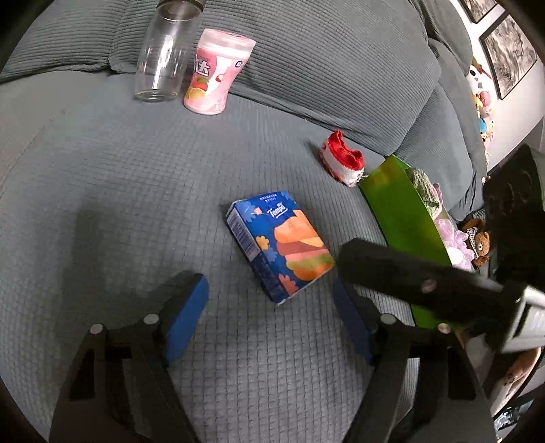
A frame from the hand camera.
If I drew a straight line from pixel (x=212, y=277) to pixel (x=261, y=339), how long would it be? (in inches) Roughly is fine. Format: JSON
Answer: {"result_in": 2}
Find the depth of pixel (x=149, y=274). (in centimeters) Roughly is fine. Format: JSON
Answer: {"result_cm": 11}
